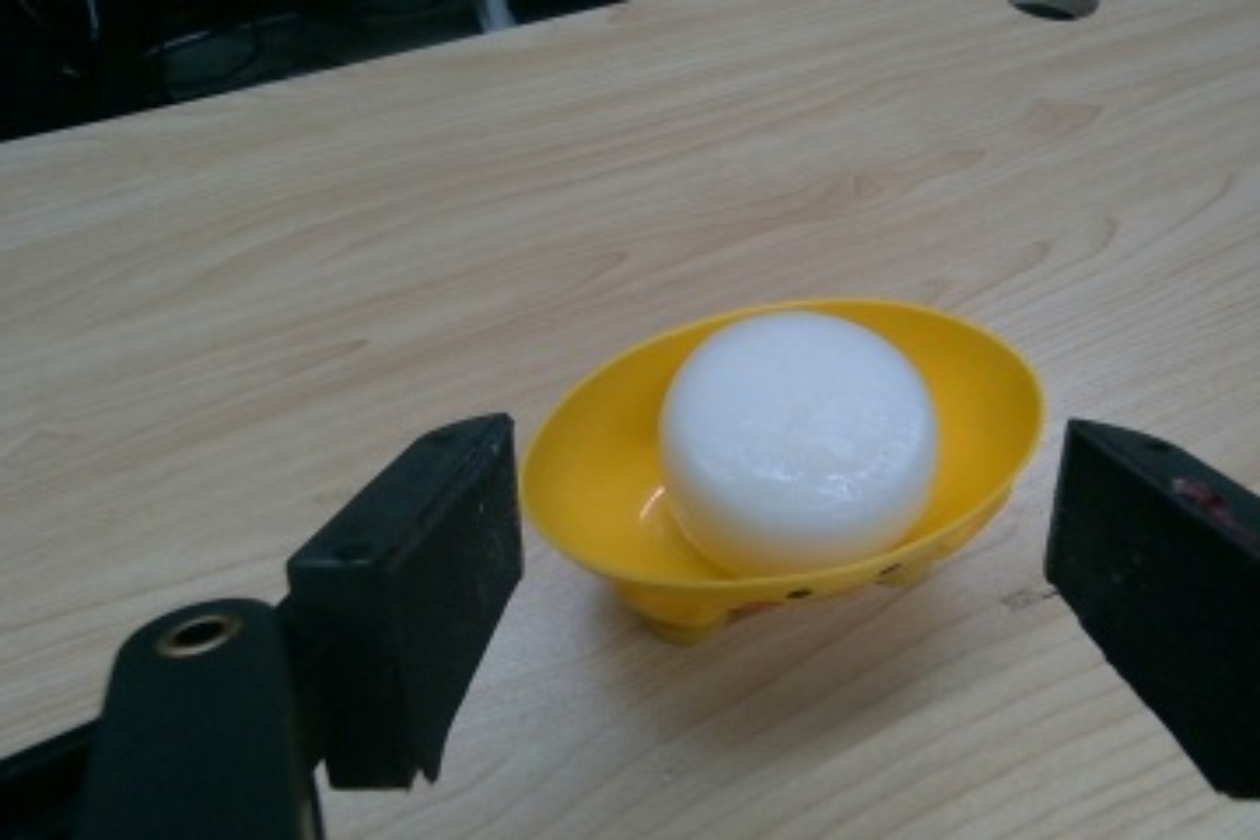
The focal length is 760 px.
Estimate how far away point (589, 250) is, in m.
0.292
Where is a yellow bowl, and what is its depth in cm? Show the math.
Location: (589, 477)
Endpoints: (536, 524), (1036, 390)
Apparent size = √((1036 − 536)² + (524 − 390)²) = 518 px
Physical size ≈ 12.5 cm
Distance = focal length × physical size / apparent size = 760 × 12.5 / 518 = 18.3 cm
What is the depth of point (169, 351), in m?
0.263
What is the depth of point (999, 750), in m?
0.193
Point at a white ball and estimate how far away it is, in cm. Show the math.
Location: (799, 418)
Endpoints: (661, 458), (936, 424)
Apparent size = √((936 − 661)² + (458 − 424)²) = 277 px
Physical size ≈ 6.3 cm
Distance = focal length × physical size / apparent size = 760 × 6.3 / 277 = 17.3 cm
